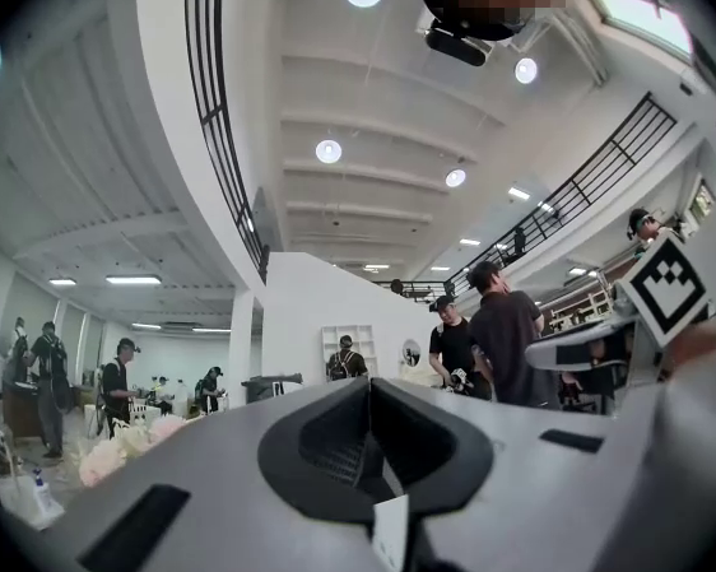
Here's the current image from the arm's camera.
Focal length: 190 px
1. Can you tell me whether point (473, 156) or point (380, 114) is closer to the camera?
point (380, 114)
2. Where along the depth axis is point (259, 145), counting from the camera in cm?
312
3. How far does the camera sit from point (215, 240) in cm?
177
